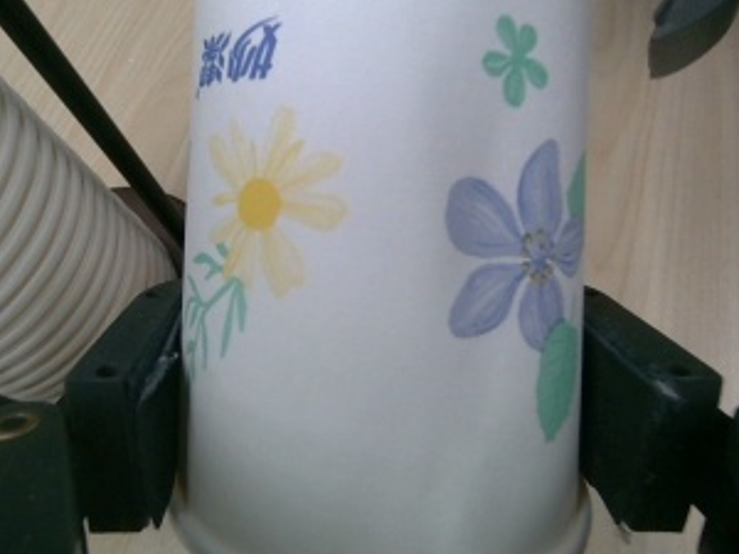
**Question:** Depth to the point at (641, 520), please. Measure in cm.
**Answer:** 6.8 centimeters

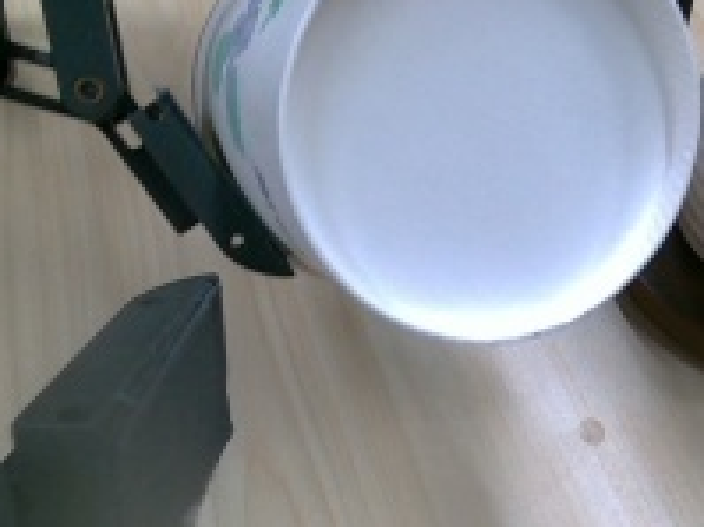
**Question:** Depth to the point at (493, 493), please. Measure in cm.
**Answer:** 17.5 centimeters

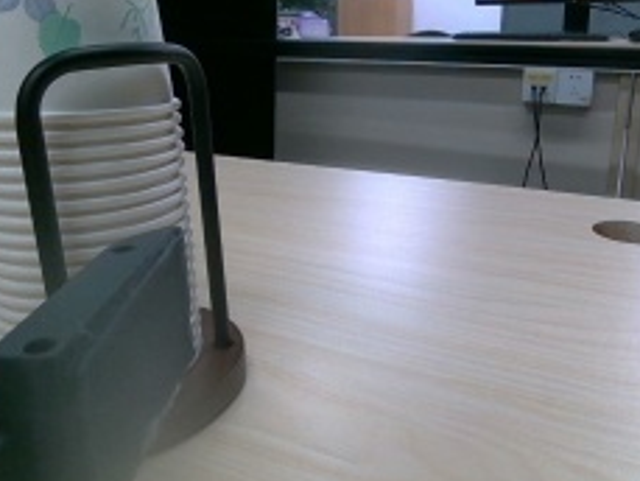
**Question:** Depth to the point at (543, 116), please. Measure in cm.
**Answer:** 148.6 centimeters

